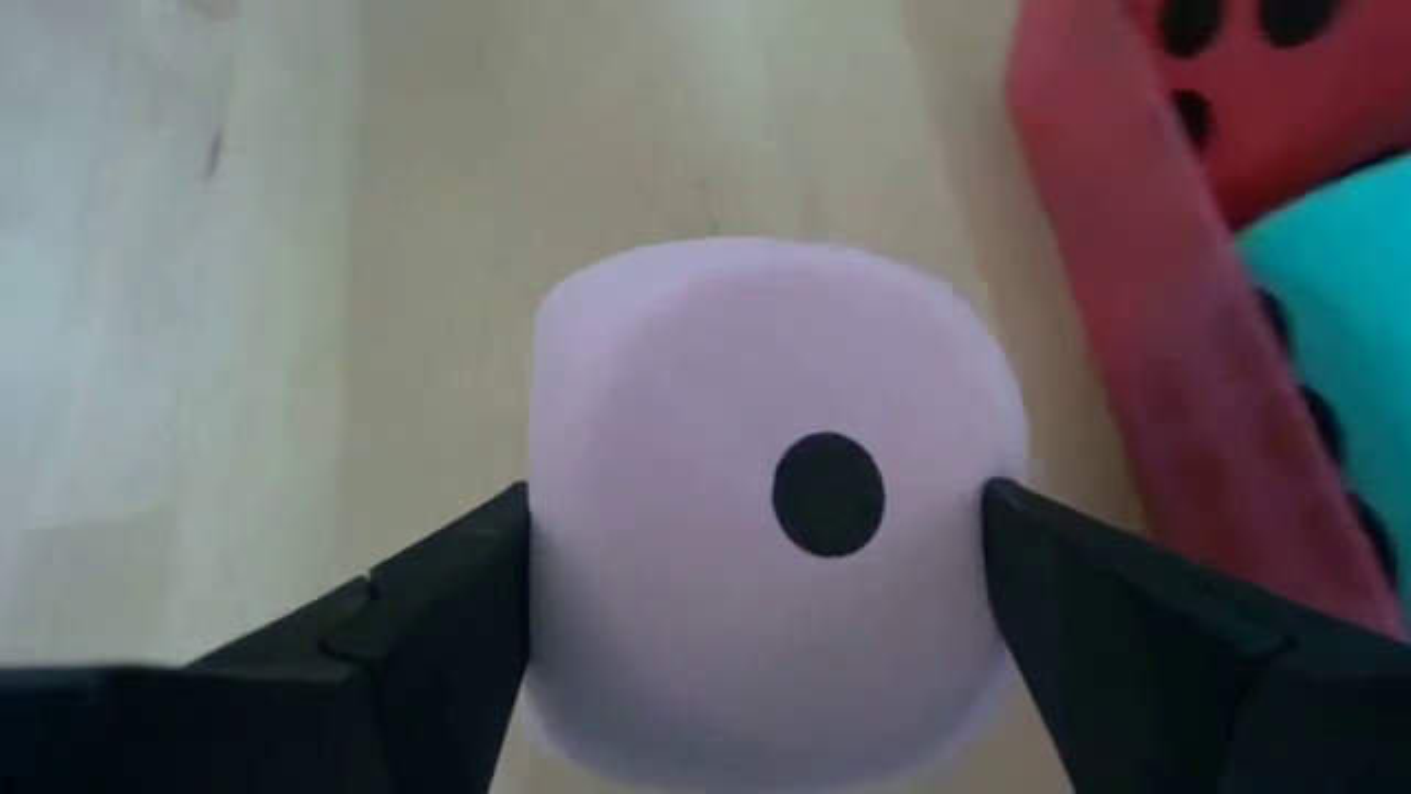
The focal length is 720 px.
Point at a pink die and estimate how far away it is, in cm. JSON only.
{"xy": [777, 409], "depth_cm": 9.7}
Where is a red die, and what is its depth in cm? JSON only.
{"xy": [1286, 69], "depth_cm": 14.7}
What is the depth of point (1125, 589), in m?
0.074
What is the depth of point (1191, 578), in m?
0.073
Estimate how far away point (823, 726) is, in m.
0.093
